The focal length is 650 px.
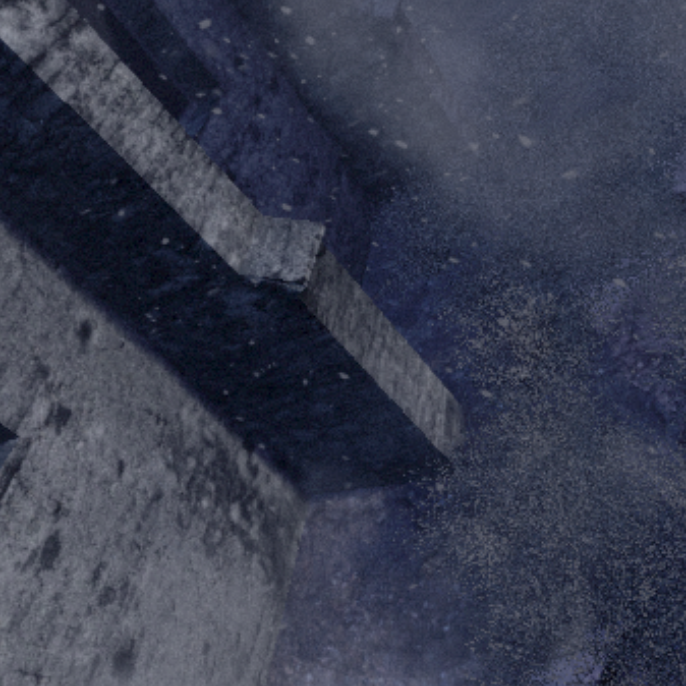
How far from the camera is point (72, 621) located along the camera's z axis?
3728 mm

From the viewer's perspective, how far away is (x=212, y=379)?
4942 millimetres

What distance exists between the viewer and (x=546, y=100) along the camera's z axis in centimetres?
822

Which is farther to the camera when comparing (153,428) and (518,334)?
(518,334)

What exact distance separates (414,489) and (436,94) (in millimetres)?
4570

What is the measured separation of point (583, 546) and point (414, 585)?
1.32 meters

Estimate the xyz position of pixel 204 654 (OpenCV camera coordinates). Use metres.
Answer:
(-0.99, 2.14, 4.51)

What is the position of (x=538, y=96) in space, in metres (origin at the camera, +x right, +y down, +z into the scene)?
(2.19, -2.89, 7.91)

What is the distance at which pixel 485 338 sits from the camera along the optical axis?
5.54 meters

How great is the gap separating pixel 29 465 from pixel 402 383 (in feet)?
8.55

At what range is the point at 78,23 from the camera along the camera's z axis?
3484 millimetres

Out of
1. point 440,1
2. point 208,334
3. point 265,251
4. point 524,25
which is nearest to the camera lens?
point 265,251

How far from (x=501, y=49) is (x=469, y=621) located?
7.74m

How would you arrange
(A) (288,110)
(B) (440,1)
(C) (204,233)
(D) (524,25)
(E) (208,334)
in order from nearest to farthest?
1. (C) (204,233)
2. (E) (208,334)
3. (A) (288,110)
4. (D) (524,25)
5. (B) (440,1)

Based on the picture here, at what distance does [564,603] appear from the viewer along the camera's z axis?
389cm

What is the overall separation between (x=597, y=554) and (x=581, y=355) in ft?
5.59

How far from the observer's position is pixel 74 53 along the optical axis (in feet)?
11.1

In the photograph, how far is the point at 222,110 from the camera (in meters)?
6.34

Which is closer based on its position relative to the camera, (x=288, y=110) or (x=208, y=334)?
(x=208, y=334)

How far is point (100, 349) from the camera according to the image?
4365mm

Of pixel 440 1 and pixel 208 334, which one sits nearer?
pixel 208 334

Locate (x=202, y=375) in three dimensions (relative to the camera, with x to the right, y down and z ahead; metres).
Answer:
(-1.11, 0.25, 4.93)

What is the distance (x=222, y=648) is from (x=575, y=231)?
427cm
